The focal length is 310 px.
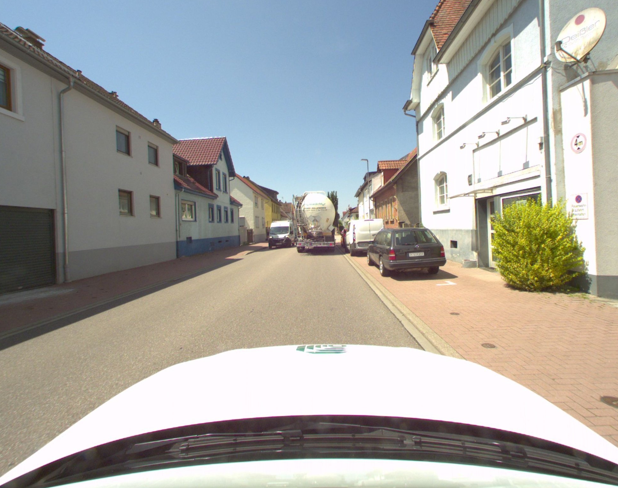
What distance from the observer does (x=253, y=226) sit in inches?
1583

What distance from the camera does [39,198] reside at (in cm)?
960

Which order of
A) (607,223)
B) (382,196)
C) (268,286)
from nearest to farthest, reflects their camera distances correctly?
(607,223) → (268,286) → (382,196)

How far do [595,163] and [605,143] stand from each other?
1.33 feet

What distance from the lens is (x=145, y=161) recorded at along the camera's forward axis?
50.4ft

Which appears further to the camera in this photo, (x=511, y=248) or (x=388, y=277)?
(x=388, y=277)

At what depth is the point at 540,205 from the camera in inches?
266

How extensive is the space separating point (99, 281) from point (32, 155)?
424cm

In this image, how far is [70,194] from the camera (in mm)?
10741

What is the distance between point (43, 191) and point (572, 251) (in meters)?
14.3

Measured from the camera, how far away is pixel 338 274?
409 inches

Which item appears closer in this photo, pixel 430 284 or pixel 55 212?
pixel 430 284

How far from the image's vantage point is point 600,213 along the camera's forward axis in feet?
18.9

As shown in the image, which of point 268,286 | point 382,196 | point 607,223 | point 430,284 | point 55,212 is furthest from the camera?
point 382,196

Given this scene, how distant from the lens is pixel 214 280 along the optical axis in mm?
10230

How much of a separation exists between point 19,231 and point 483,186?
1387 cm

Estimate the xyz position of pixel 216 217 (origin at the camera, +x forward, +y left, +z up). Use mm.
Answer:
(25617, 7593, 2161)

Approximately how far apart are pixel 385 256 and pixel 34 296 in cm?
955

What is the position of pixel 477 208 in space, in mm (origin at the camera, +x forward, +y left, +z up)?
(9958, -5557, 1159)

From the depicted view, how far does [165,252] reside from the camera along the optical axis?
17.2m

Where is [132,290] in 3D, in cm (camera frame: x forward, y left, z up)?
(901, 502, -129)

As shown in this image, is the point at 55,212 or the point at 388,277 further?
the point at 55,212

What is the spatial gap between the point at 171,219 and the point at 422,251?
47.8 ft
